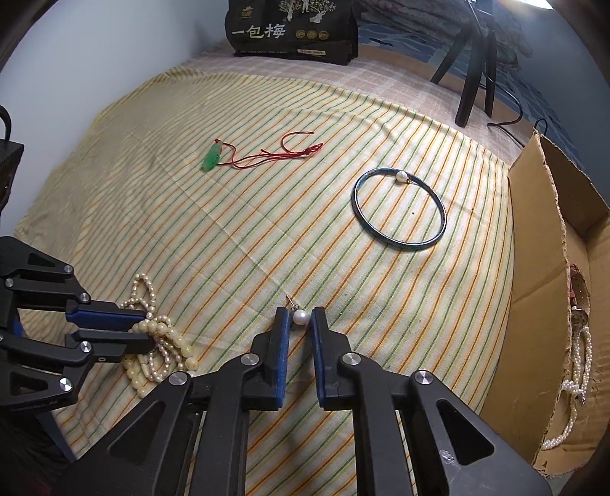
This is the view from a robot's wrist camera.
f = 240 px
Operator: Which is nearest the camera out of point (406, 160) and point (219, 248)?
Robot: point (219, 248)
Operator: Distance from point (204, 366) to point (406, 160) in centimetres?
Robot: 20.6 centimeters
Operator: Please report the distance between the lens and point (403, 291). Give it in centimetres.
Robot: 12.5 centimeters
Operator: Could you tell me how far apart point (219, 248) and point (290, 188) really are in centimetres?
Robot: 6.4 centimeters
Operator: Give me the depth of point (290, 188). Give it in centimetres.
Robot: 16.0 centimeters
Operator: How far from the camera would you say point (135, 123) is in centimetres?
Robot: 23.2 centimeters
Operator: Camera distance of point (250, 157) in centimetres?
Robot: 17.7 centimeters
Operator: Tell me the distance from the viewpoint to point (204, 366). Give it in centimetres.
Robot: 11.4 centimeters
